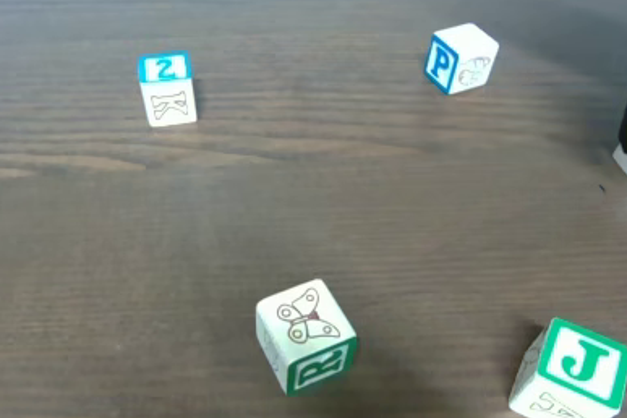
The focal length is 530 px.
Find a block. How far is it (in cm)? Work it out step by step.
Position in the image: (305, 332)
Edges: (286, 290), (325, 379)
Size in the image = √((325 − 286)² + (379 − 290)²) = 97 px
True size ≈ 3.9 cm
Depth = focal length × true size / size in the image = 530 × 3.9 / 97 = 21.3 cm
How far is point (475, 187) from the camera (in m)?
0.290
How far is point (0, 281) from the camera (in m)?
0.251
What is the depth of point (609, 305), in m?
0.244
